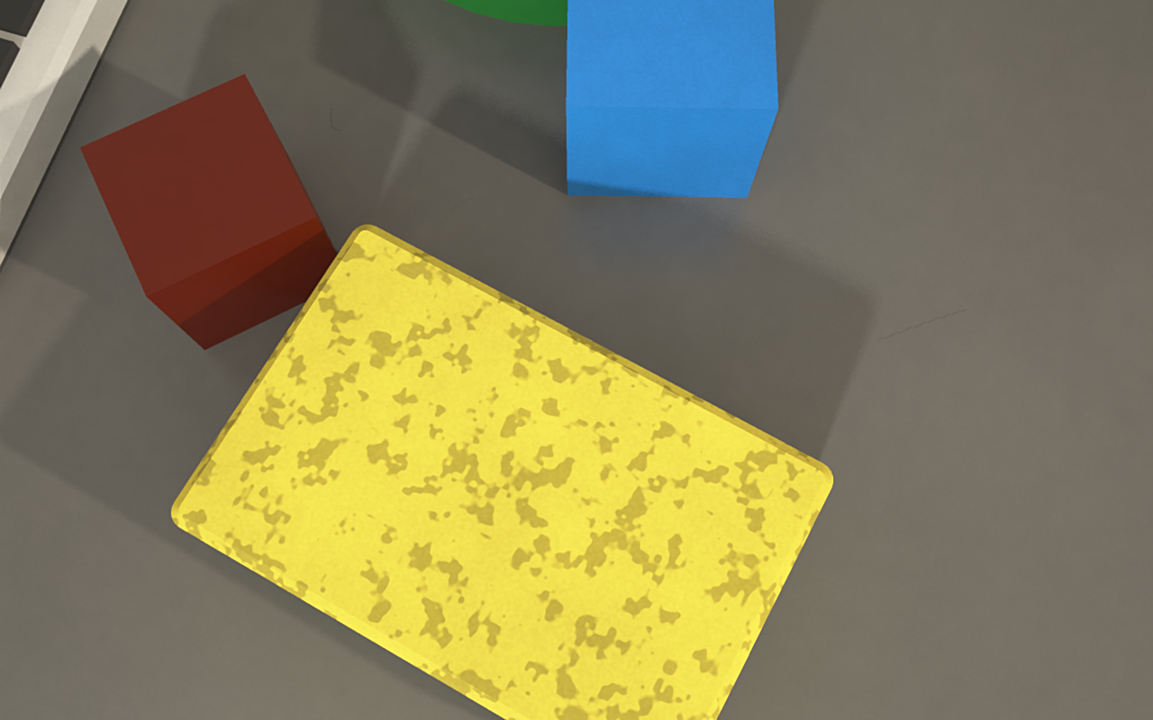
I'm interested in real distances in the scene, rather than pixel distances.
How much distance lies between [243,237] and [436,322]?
3.9cm

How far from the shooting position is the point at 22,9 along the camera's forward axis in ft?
0.79

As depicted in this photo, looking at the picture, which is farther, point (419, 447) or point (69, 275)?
point (69, 275)

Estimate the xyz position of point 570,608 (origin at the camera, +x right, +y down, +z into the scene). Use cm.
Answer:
(-0.1, 4.2, 19.1)

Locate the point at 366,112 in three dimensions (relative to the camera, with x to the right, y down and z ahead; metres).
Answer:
(-0.047, -0.056, 0.253)

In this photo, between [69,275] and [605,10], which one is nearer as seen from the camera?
[605,10]

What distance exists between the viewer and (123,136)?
0.21 m

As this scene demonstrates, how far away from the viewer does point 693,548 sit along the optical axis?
0.19 meters

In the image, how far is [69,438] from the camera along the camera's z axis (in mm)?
232

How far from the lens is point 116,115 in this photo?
0.25 metres

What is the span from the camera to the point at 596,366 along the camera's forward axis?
0.665 feet

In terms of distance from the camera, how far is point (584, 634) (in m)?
0.19

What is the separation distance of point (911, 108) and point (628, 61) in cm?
7.7

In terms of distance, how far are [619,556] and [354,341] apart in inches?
2.41

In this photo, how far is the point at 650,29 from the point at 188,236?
0.311ft

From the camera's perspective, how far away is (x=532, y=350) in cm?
20.4

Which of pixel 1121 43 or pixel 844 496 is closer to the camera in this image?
pixel 844 496
